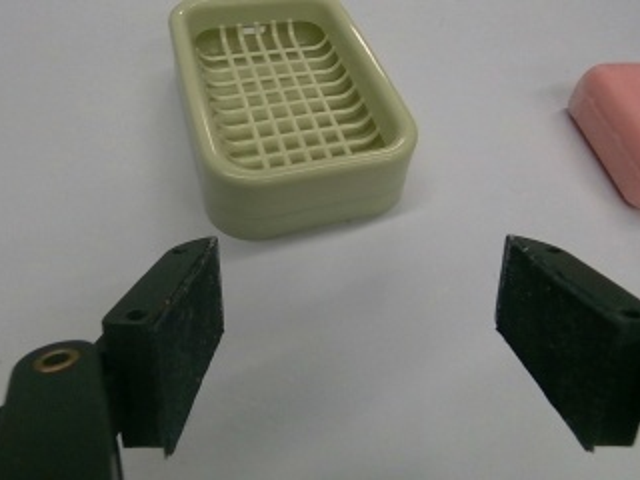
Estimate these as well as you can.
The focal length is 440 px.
(1) Of the spot at <463, 279> and the spot at <465, 133>, which is a longer way from the camera?
Solution: the spot at <465, 133>
(2) Estimate the true distance between the spot at <463, 279> and the dish at pixel <293, 111>. Answer in centimeters.
Solution: 10.3 centimeters
(3) Could you work out the distance between the spot at <539, 65> and the spot at <23, 121>? Answer in centimeters.
Solution: 27.8 centimeters
(4) What distance is the dish at pixel <293, 111> from the camera at? Answer in centimeters.
Solution: 19.5 centimeters
(5) Work out how far the spot at <539, 65> is from the camera's viewpoint. Answer in centimeters.
Solution: 25.9 centimeters
(6) Tell me the distance from the viewpoint to the spot at <249, 163>. Answer in centimeters.
Solution: 17.3 centimeters
(7) depth of the spot at <177, 169>
Answer in centimeters.
Solution: 18.8 centimeters
